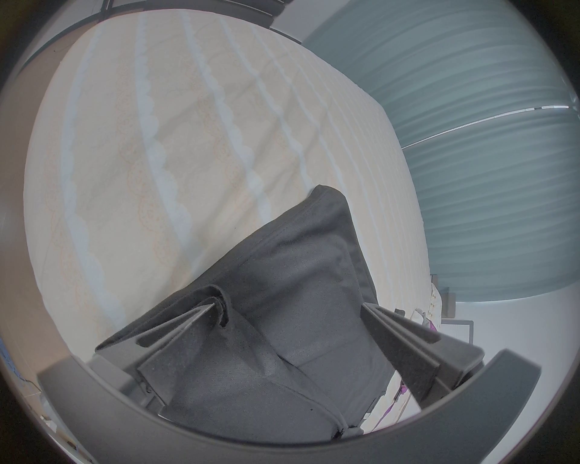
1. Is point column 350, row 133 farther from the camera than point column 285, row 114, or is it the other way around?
point column 350, row 133
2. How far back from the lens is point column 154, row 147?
roughly 9.2cm
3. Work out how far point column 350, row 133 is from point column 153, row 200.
roughly 38.5cm
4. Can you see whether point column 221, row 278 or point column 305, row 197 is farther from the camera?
point column 305, row 197
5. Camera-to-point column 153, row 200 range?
roughly 9.3cm
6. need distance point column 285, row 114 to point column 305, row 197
roughly 12.3cm
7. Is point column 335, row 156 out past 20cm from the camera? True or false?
true
